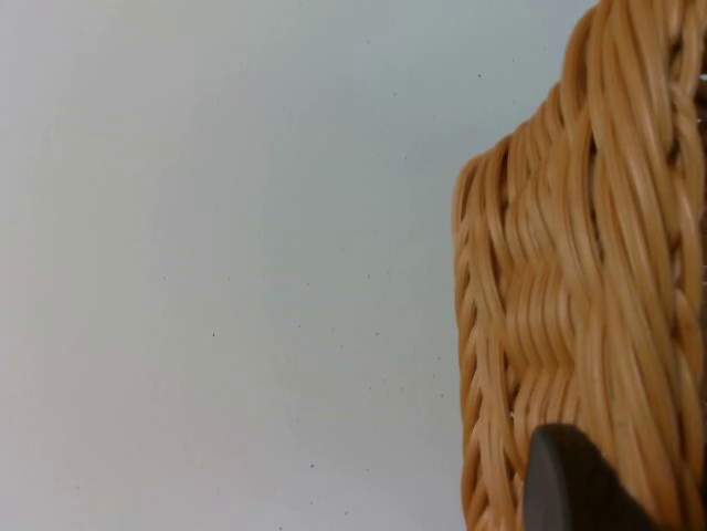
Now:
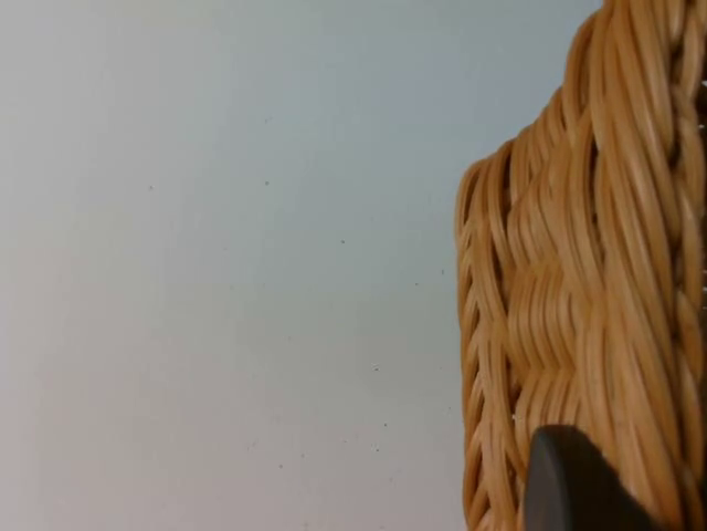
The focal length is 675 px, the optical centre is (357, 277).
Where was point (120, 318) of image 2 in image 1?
[248, 70]
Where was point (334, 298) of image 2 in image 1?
[453, 120]
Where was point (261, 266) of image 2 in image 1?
[393, 62]
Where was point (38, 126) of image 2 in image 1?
out of view
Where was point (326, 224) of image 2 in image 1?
[466, 38]
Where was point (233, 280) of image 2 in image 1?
[363, 68]
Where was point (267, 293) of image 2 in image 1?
[392, 93]
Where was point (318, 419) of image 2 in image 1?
[409, 234]
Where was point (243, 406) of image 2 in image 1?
[344, 199]
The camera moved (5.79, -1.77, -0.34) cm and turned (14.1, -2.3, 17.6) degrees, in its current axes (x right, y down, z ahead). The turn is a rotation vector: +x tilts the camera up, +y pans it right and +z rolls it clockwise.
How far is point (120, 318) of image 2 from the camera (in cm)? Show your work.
Match in image 1: (248, 70)
Lens distortion: small
Without the rotation = (248, 70) rotated by (-14.1, 2.3, -17.6) degrees = (249, 277)
Parallax in x = 249 - 120 = 129 px
Pixels from centre = 249 - 357 = -108 px
Depth = (focal length * move right - pixels from centre * move ahead) / parallax = (675 * 5.79 - (-108) * (-0.34)) / 129 = (3908.25 - 36.72) / 129 = 3871.53 / 129 = 30.0 cm
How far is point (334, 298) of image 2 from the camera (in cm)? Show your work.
Match in image 1: (453, 120)
Lens distortion: small
Without the rotation = (453, 120) rotated by (-14.1, 2.3, -17.6) degrees = (451, 261)
Parallax in x = 451 - 334 = 117 px
Pixels from centre = 451 - 357 = 94 px
Depth = (focal length * move right - pixels from centre * move ahead) / parallax = (675 * 5.79 - 94 * (-0.34)) / 117 = (3908.25 - (-31.96)) / 117 = 3940.21 / 117 = 33.7 cm
